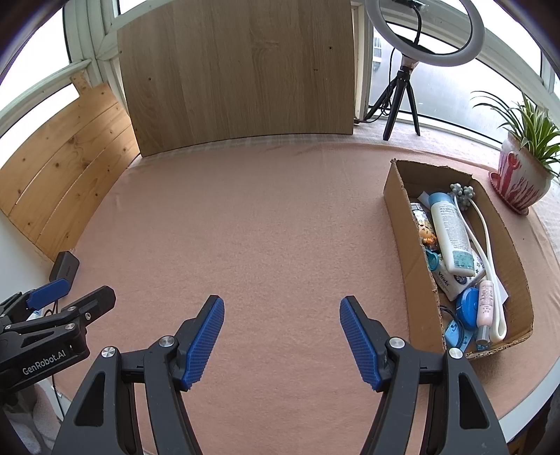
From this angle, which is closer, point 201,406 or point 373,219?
point 201,406

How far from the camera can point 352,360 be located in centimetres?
17.5

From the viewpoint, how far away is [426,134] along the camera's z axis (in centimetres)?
44.2

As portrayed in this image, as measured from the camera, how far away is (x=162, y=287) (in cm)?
23.7

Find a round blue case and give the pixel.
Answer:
(467, 308)

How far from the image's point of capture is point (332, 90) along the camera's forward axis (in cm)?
36.0

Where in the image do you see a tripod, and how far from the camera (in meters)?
[399, 87], 0.332 meters

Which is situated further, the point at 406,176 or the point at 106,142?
the point at 106,142

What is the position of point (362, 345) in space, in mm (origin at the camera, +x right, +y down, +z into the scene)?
(33, 41, 75)

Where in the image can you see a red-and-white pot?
(521,174)

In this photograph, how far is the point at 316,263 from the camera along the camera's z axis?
242 millimetres

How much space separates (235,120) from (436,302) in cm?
48.0

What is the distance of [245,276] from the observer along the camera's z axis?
0.786ft

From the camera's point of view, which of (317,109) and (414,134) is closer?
(317,109)

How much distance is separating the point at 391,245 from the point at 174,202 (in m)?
0.338

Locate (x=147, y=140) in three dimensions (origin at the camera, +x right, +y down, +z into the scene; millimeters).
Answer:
(-346, -265, 439)

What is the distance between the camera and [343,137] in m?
0.419

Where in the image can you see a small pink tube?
(485, 308)

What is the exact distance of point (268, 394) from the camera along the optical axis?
16.3cm

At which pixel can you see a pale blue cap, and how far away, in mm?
(440,198), 229 mm

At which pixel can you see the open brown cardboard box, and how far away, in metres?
(409,245), 0.201 metres

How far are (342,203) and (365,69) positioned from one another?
0.386 m

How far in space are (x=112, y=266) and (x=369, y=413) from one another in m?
0.385
